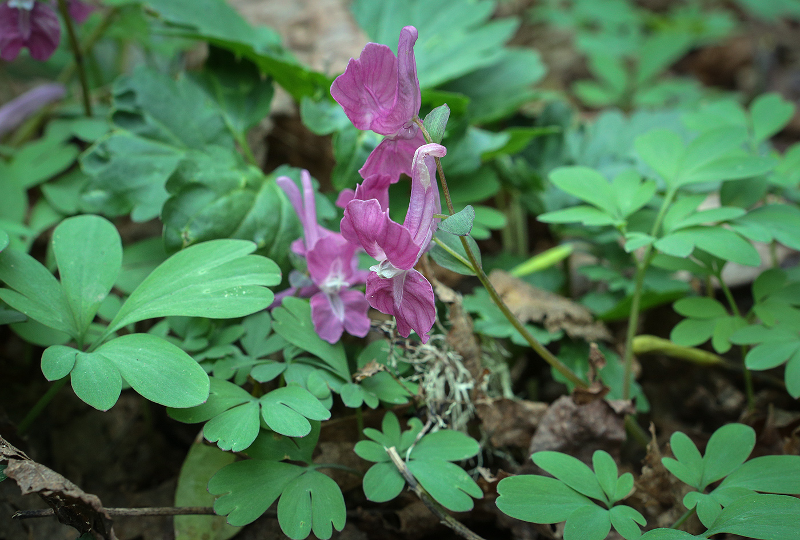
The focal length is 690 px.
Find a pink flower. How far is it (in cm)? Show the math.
Position in the image: (401, 247)
Edges: (401, 335), (417, 149)
Size in the image = √((417 − 401)² + (335 − 149)²) = 187 px
Physical size ≈ 2.1 cm
Depth = focal length × physical size ÷ size in the image = 690 × 2.1 ÷ 187 = 7.7 cm
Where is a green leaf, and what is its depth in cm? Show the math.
Position in the image: (204, 284)
Edges: (111, 321), (276, 267)
Size in the image = √((276 − 111)² + (321 − 267)²) = 174 px
Physical size ≈ 2.2 cm
Depth = focal length × physical size ÷ size in the image = 690 × 2.2 ÷ 174 = 8.7 cm
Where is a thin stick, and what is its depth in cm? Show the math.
Position in the image: (130, 511)
Edges: (11, 516), (213, 509)
Size in the image = √((213 − 11)² + (516 − 509)²) = 202 px
Physical size ≈ 2.5 cm
Depth = focal length × physical size ÷ size in the image = 690 × 2.5 ÷ 202 = 8.5 cm
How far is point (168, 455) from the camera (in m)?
0.114
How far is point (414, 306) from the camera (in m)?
0.079
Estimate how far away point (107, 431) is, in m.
0.115
